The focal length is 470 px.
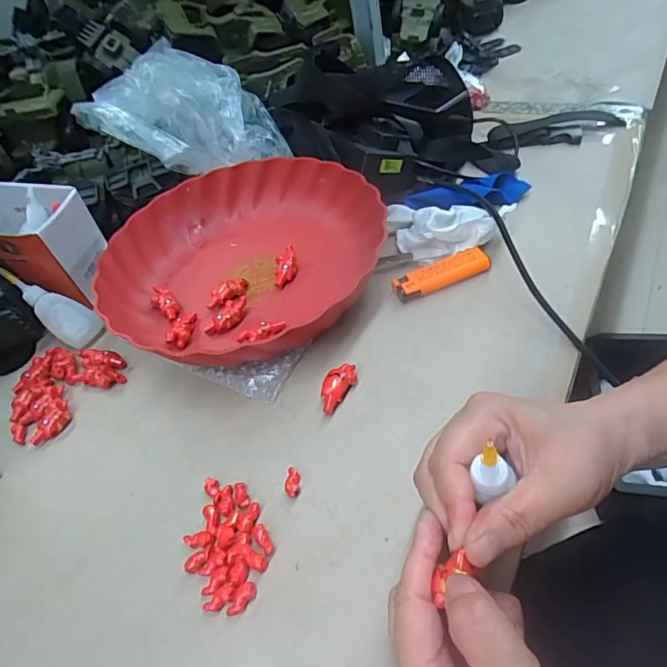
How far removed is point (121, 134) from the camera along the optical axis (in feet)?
1.59

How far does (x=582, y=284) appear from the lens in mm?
375

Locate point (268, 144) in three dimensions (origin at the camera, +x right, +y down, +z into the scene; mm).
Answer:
(-68, -197, 490)

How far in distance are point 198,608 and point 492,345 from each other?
0.26 metres

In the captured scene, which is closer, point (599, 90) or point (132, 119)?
point (132, 119)

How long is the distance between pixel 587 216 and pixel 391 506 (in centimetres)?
32.1

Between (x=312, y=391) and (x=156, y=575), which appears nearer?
(x=156, y=575)

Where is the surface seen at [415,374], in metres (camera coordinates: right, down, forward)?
(0.059, 0.029, 0.336)

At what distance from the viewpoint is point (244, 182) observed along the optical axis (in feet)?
1.61

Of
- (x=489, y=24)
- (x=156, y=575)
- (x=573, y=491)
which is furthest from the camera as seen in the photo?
(x=489, y=24)

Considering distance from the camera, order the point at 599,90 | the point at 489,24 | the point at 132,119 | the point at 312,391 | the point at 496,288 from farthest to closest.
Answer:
the point at 489,24, the point at 599,90, the point at 132,119, the point at 496,288, the point at 312,391

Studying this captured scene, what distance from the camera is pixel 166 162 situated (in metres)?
0.48

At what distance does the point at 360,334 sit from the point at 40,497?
25.4 centimetres

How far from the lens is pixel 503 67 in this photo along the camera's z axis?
72.1 centimetres

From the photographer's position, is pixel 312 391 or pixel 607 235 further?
pixel 607 235

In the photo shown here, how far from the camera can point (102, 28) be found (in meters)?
0.59

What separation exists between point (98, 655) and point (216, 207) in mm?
389

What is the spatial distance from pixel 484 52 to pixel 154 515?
807 mm

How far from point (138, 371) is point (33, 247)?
0.451ft

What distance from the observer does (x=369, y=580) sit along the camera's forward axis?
0.25 metres

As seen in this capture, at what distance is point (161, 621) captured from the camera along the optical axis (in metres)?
0.26

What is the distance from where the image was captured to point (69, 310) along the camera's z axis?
421 mm

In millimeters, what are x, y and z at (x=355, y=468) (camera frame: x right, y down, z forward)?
(14, 86, 297)
